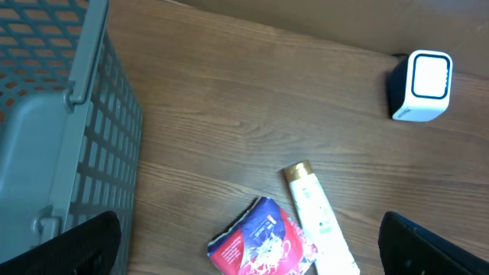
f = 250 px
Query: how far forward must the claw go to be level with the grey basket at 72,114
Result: 125 millimetres
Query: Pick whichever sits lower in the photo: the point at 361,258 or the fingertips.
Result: The point at 361,258
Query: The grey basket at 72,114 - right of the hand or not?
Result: No
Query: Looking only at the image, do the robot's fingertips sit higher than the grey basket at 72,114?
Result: No
